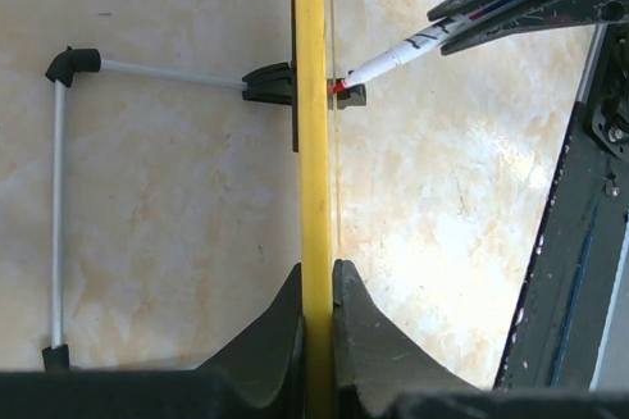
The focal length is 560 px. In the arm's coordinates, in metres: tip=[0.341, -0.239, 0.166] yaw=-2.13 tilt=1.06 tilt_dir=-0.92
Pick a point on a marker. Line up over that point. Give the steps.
Marker: pixel (432, 37)
Spot straight below the gripper: (158, 264)
Gap right in the picture ≈ 0.095 m
Gap up in the picture ≈ 0.104 m
Picture right, in the arm's axes = (cos(yaw), sin(yaw)) = (cos(-2.13), sin(-2.13)) = (-0.531, -0.848)
Picture up, in the arm's axes = (-sin(yaw), cos(yaw)) = (0.848, -0.531)
Move = gap right × picture right + gap up × picture up = 0.095 × (-0.531, -0.848) + 0.104 × (0.848, -0.531) = (0.038, -0.136) m
New position = tip + move = (0.341, -0.239) + (0.038, -0.136) = (0.379, -0.375) m
Length of the move = √(0.038² + (-0.136)²) = 0.141 m
Lined up before moving (within 0.02 m)? 0.141 ≥ 0.02, so no
